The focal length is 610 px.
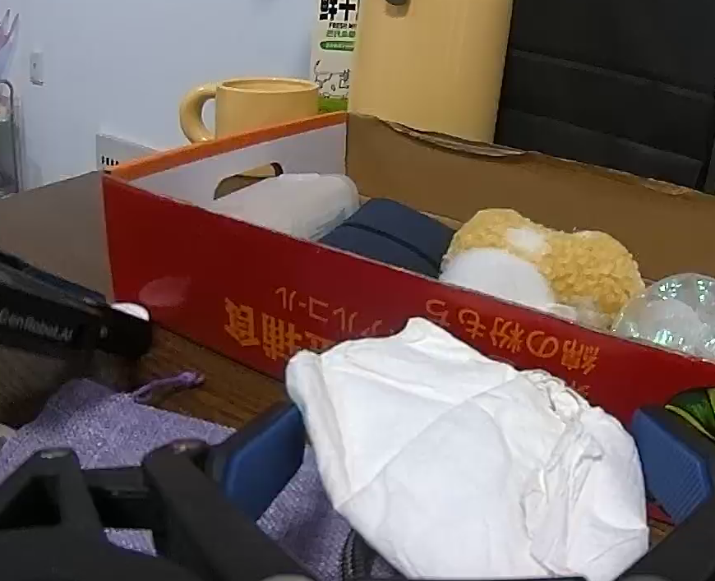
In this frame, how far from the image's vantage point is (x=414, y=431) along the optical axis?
128 millimetres

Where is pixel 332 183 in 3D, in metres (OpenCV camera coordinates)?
(-0.015, -0.062, 0.355)

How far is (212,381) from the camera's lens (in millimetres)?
257

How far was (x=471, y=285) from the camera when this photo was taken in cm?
24.9

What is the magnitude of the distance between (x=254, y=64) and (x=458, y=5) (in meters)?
0.56

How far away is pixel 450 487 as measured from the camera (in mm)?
116

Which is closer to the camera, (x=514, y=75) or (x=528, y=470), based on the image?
(x=528, y=470)

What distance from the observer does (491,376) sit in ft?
0.47

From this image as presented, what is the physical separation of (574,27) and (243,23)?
598 millimetres

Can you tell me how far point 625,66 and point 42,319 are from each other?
51.8 centimetres

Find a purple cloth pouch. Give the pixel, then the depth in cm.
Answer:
(82,430), 20.2 cm

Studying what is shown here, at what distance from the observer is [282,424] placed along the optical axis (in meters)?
0.13

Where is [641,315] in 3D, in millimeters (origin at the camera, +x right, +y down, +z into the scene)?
(106, 10, 212)

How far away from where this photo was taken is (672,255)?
358 mm

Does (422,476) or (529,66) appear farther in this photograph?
(529,66)

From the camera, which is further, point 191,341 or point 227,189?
point 227,189

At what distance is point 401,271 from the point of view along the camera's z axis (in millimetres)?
201

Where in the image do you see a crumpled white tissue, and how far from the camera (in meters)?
(476, 454), 0.121 meters

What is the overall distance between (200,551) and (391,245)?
249 millimetres
